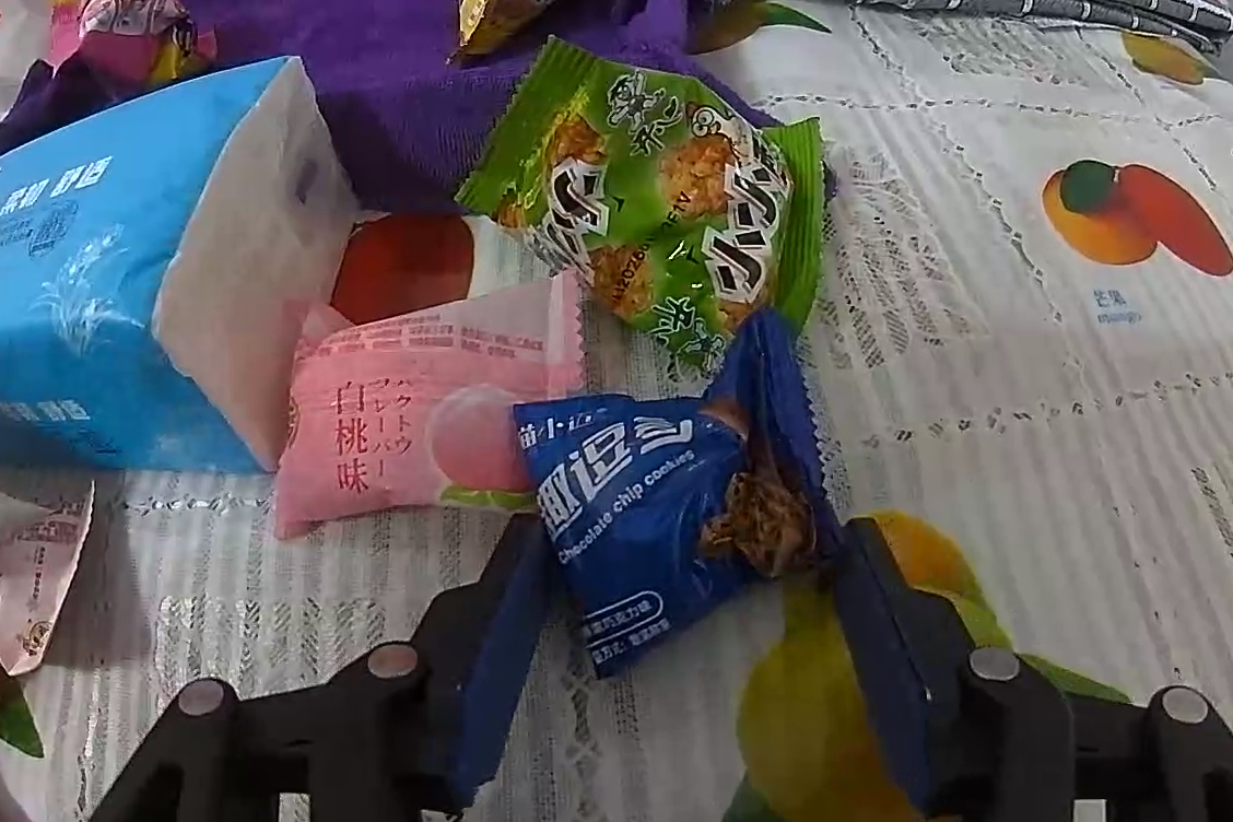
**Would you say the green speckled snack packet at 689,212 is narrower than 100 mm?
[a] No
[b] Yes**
[b]

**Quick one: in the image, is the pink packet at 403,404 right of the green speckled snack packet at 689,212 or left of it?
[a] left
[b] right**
[a]

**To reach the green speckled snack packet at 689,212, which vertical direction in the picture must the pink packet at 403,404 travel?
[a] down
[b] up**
[b]

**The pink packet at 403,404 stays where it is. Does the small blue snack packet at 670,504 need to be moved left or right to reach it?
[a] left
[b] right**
[a]

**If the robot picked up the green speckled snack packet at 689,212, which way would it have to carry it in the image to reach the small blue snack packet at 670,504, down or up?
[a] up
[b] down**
[b]

